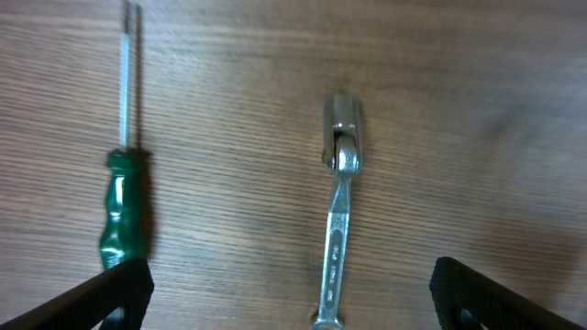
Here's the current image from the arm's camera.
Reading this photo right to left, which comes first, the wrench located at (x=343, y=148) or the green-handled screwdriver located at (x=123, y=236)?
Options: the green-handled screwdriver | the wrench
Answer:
the wrench
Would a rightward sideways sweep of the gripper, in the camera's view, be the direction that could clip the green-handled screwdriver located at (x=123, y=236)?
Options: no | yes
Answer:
no
